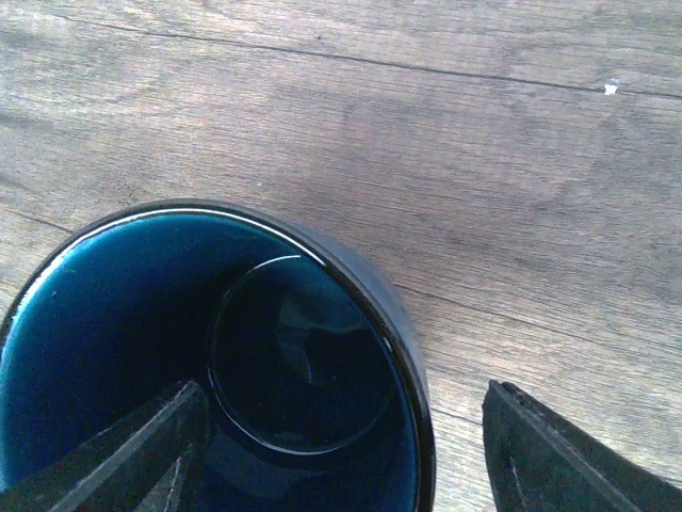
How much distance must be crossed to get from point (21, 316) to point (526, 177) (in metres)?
0.149

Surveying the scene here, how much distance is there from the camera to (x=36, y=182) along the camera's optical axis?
0.181m

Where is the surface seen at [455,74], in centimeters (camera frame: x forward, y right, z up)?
(15.0, 4.2, 6.6)

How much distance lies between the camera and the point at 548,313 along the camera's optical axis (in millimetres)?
143

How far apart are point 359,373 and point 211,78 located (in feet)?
0.422

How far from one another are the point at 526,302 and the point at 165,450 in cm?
12.1

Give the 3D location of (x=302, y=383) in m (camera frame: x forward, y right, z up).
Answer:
(0.149, -0.013, -0.046)

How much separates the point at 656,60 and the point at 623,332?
92 millimetres

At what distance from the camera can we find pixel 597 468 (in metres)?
0.057

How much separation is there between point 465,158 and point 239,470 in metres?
0.129

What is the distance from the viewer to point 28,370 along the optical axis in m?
0.085

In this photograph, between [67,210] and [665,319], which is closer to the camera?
[665,319]

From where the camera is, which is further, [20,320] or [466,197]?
[466,197]

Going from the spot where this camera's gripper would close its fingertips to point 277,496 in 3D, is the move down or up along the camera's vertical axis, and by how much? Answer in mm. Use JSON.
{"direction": "down", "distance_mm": 38}

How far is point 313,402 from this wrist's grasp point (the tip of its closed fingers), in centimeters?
5.6

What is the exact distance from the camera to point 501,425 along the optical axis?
0.276 ft

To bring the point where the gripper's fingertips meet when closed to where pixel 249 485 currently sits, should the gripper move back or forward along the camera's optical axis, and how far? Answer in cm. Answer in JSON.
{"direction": "forward", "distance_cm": 2.9}

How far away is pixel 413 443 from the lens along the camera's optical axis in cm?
6.8

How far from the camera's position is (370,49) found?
0.510ft

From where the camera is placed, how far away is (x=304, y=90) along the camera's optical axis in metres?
0.160

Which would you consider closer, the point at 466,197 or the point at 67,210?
the point at 466,197

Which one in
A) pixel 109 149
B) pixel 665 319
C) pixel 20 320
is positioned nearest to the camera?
pixel 20 320

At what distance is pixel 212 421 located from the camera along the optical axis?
5.65 inches

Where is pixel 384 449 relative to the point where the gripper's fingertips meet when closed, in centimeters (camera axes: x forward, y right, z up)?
(3.0, 1.2, -2.4)

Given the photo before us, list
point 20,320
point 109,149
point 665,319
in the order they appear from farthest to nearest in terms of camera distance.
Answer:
point 109,149 → point 665,319 → point 20,320

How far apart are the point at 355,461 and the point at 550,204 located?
109 millimetres

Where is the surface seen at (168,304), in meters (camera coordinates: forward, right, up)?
(0.121, -0.049, -0.014)
